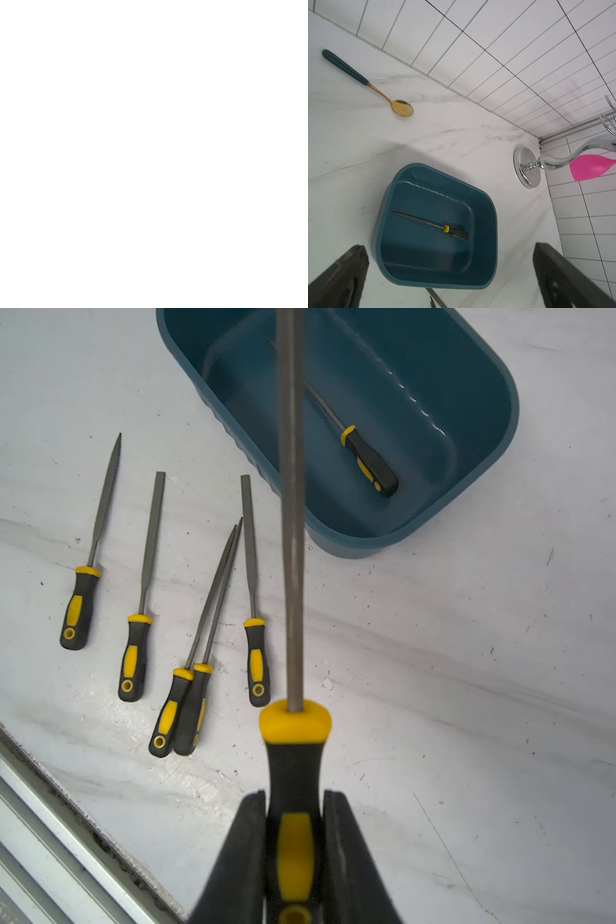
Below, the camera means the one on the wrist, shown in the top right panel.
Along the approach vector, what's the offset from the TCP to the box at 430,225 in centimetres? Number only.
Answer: 19.0
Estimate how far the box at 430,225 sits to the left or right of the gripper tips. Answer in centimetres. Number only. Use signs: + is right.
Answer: -2.8
